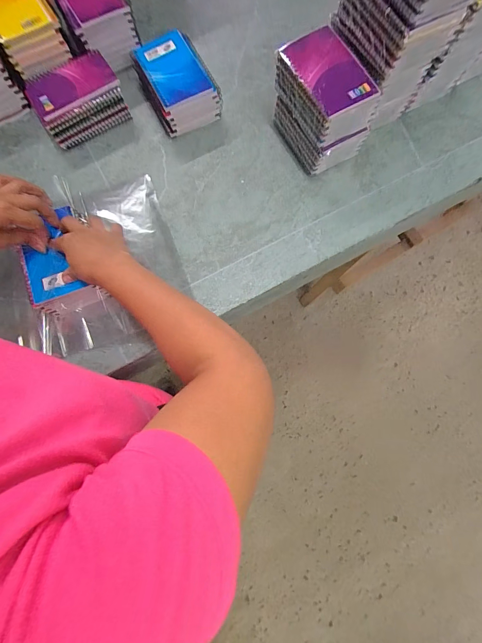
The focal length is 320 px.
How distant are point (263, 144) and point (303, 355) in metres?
0.920

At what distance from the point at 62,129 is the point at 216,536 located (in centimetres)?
64.0

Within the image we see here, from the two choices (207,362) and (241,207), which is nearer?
(207,362)

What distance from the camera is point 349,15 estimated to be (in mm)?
447

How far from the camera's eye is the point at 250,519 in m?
1.190

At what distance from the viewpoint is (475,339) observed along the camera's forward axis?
1337 mm

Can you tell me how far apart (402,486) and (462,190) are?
44.10 inches

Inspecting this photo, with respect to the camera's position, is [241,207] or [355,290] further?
[355,290]

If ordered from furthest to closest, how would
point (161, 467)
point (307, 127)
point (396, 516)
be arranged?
point (396, 516), point (307, 127), point (161, 467)

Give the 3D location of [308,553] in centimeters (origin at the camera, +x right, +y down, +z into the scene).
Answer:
(25.0, 85.6, 116.5)

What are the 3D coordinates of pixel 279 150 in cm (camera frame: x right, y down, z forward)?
(6.6, -29.0, 53.7)

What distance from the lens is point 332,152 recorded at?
495 mm

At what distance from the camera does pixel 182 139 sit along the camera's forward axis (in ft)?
1.880

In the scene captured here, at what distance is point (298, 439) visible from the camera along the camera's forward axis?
49.20 inches

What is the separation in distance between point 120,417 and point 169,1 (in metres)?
1.037

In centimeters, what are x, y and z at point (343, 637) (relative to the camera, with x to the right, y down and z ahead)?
(36.0, 111.3, 111.2)

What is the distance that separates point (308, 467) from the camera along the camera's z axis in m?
1.225

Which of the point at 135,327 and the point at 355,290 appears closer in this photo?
the point at 135,327

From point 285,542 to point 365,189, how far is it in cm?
123.0

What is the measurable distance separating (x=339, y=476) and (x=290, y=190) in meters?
1.106

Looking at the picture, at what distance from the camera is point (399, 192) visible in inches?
20.33

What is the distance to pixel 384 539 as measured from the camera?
3.850 feet

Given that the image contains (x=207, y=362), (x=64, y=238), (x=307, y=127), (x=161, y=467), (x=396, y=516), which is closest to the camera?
(x=161, y=467)
